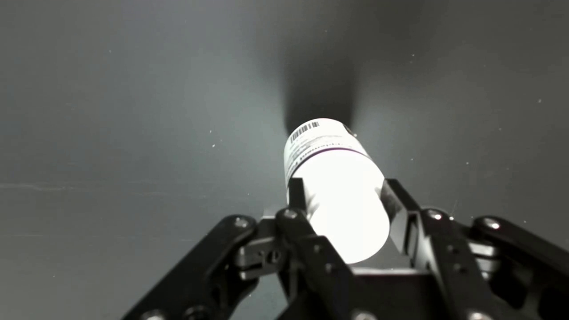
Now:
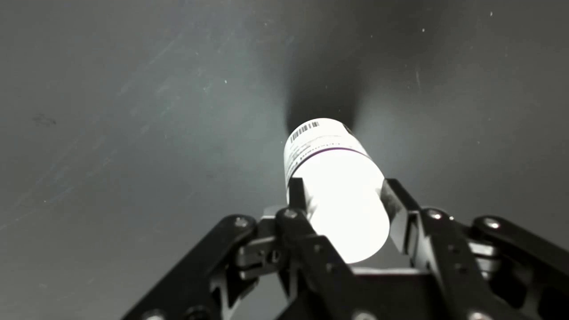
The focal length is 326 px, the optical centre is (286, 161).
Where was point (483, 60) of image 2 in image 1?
hidden
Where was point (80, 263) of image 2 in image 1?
out of view
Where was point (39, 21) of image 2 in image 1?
[111, 255]
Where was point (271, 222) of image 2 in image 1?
on the gripper
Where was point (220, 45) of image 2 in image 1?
hidden
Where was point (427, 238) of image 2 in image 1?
on the gripper
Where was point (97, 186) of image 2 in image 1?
out of view
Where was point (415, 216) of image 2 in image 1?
on the gripper
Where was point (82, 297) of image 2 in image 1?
out of view
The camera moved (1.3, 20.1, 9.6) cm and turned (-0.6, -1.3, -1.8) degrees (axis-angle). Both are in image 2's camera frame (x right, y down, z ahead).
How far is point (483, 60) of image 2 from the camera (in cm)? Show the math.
Match in image 1: hidden, so can't triangulate
Depth by eye ≈ 25.1 cm
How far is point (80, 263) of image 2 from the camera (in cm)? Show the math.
Match in image 1: out of view, so can't triangulate
Depth by eye ≈ 36.4 cm
